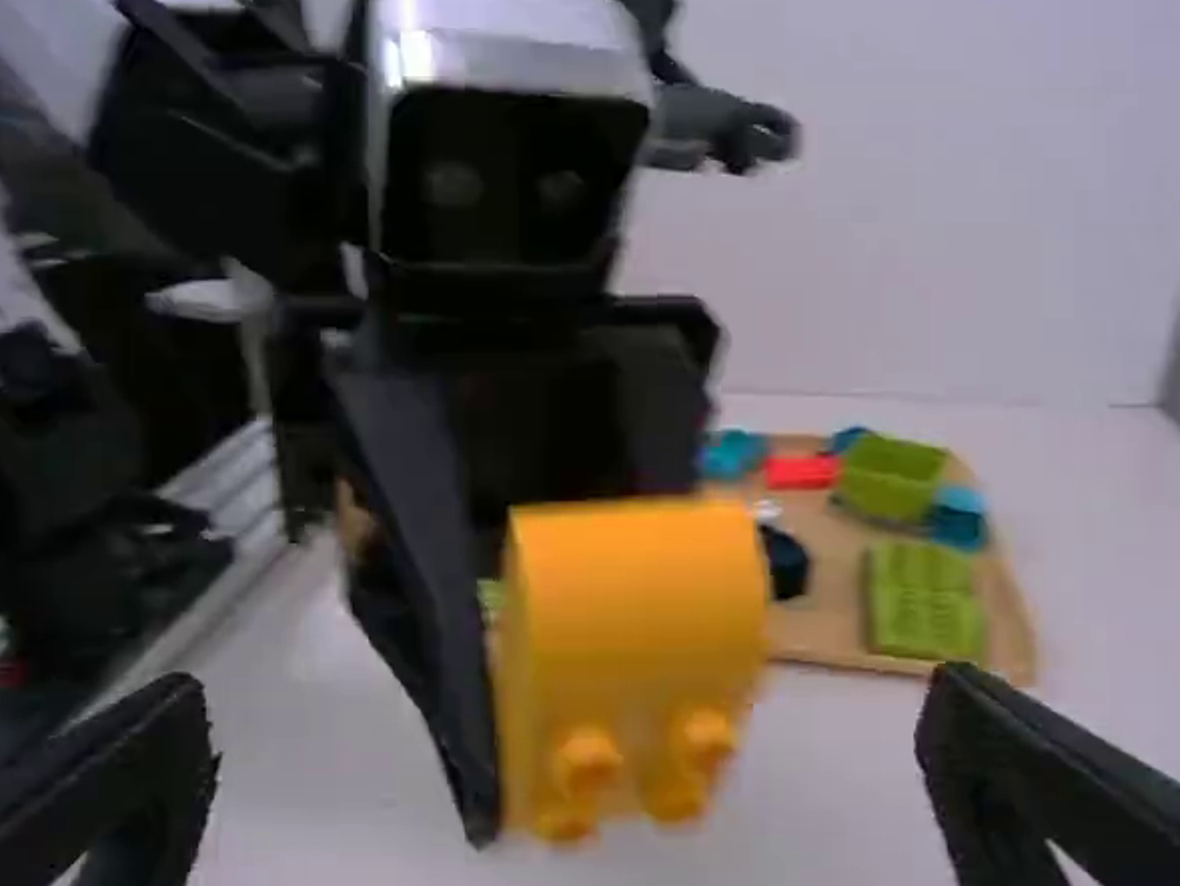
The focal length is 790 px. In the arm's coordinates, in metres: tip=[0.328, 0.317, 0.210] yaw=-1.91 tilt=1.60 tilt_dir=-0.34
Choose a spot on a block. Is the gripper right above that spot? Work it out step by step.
Block: pixel (636, 628)
Where the gripper would land: (569, 712)
Gap right in the image ≈ 0.008 m
Gap up in the image ≈ 0.004 m
Image right, in the arm's axes = (cos(yaw), sin(yaw)) = (cos(-1.91), sin(-1.91)) = (-0.333, -0.943)
Image up, in the arm's axes = (-sin(yaw), cos(yaw)) = (0.943, -0.333)
Move = gap right × image right + gap up × image up = 0.008 × (-0.333, -0.943) + 0.004 × (0.943, -0.333) = (0.001, -0.009) m
Goal = tip + move = (0.328, 0.317) + (0.001, -0.009) = (0.329, 0.308) m
Distance to move = √(0.001² + (-0.009)²) = 0.009 m
Lined up (within 0.02 m)? 0.009 < 0.02, so yes
